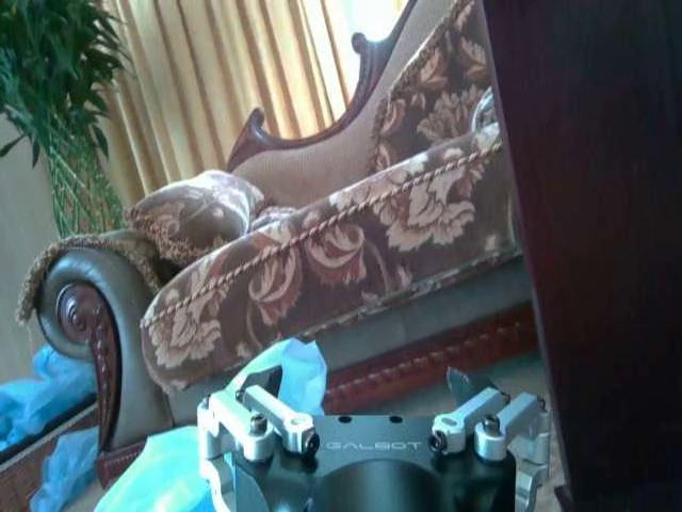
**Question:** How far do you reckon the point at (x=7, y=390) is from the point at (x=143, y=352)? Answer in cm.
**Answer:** 81.6 cm

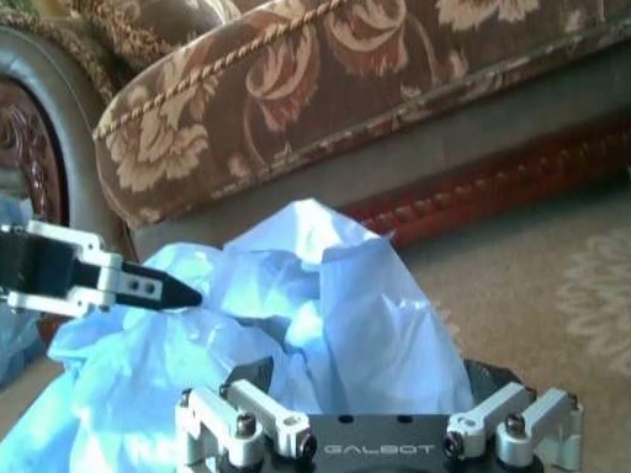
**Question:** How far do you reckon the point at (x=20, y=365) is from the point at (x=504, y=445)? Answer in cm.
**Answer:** 146.8 cm

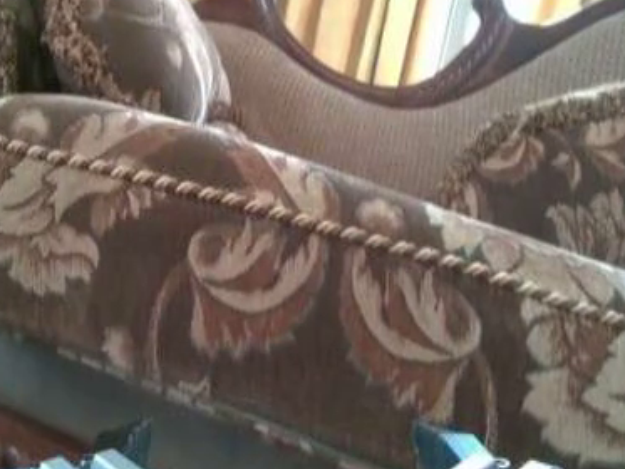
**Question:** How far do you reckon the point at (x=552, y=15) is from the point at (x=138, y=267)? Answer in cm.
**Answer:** 187.2 cm

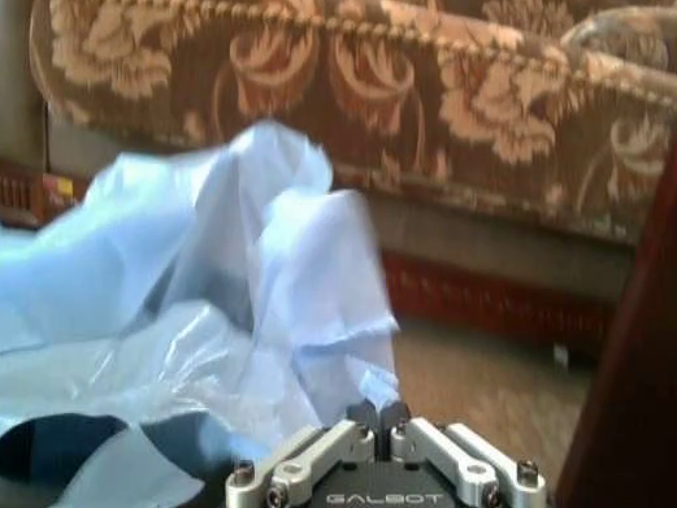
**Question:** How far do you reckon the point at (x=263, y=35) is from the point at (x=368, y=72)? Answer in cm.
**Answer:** 16.6 cm

